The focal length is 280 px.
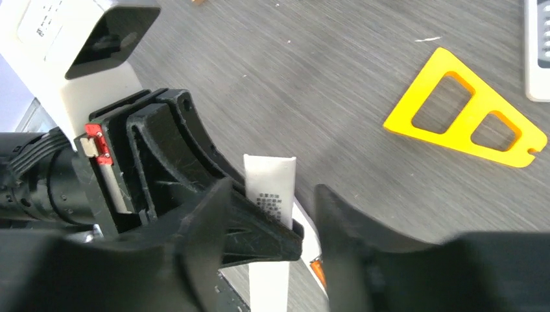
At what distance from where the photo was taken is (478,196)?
0.27 m

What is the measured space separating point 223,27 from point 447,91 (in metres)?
0.30

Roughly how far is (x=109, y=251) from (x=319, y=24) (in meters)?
0.36

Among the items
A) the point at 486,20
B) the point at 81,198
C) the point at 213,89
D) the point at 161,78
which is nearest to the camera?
the point at 81,198

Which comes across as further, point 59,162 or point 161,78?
point 161,78

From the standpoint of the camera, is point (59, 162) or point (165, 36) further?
point (165, 36)

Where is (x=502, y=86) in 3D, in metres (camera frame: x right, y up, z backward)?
(0.223, 0.069, -0.273)

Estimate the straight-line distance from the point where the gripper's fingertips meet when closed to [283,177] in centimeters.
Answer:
1.2

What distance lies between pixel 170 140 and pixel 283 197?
0.07m

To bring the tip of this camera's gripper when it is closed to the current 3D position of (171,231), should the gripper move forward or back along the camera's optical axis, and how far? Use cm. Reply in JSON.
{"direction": "back", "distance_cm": 6.8}

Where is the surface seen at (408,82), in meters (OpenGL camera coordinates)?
(0.144, 0.081, -0.305)

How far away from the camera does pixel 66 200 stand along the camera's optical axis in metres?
0.15

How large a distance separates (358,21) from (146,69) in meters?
0.33

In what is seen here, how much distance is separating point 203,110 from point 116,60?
0.852 ft

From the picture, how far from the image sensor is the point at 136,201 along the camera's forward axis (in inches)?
5.48

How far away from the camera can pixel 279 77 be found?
0.36 m

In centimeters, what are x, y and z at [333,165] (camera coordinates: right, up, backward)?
(6.6, -1.0, -32.7)

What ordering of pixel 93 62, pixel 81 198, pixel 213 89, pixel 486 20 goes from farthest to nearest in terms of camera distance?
pixel 213 89, pixel 486 20, pixel 81 198, pixel 93 62

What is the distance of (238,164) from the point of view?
37.3cm

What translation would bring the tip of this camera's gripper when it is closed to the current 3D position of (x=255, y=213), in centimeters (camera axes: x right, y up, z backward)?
(-0.9, -1.6, -1.3)

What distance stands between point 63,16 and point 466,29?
0.34 m

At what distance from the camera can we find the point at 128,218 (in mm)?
149

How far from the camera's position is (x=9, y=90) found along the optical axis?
502 mm

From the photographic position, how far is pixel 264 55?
0.37 m

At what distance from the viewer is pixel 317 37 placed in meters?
0.35

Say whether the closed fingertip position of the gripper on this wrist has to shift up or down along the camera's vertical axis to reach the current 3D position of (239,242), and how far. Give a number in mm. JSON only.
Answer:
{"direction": "down", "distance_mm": 35}

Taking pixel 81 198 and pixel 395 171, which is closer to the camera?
pixel 81 198
